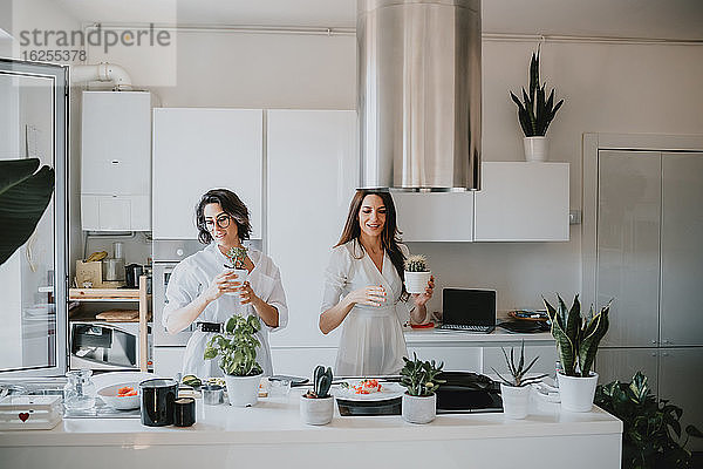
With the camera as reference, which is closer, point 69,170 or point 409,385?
point 409,385

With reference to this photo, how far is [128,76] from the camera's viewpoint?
14.1ft

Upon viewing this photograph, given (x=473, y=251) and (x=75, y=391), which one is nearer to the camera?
(x=75, y=391)

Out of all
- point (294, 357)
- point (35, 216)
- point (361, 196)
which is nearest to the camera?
point (35, 216)

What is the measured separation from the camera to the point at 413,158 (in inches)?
93.1

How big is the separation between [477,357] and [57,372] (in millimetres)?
2253

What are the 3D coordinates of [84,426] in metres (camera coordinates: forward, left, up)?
(2.22, 0.78, -0.56)

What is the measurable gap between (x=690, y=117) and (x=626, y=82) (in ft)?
1.57

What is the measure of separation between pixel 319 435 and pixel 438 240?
219 cm

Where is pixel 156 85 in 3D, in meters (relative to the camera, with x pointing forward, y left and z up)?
(4.46, 1.15, 0.88)

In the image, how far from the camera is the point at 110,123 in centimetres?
426

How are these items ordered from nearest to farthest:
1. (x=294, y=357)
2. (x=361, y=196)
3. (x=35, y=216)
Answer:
(x=35, y=216) → (x=361, y=196) → (x=294, y=357)

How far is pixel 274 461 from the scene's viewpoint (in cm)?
221

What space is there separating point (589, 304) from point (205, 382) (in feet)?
9.49

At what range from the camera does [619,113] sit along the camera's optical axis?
15.5 ft

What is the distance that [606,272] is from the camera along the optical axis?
15.5ft

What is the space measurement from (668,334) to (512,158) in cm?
148

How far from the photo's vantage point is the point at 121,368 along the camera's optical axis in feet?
14.0

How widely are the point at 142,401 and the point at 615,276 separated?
3.38 m

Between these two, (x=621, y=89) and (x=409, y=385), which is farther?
(x=621, y=89)

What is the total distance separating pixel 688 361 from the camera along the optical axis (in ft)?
15.6

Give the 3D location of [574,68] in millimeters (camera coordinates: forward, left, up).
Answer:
(4672, -1379, 1024)

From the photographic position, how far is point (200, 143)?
13.1 ft
